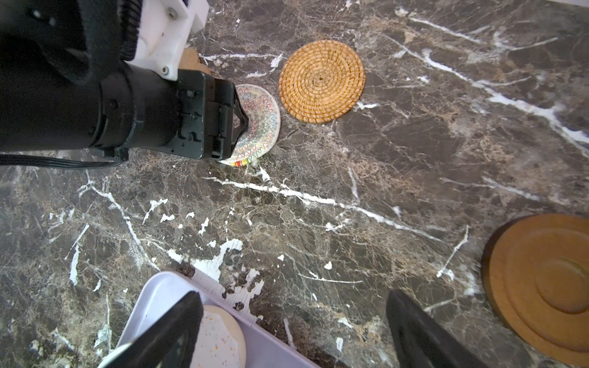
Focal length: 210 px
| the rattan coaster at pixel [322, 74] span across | 10.5 cm |
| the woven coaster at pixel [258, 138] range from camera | 25.5 cm |
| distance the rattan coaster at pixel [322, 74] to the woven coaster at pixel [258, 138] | 10.9 cm |
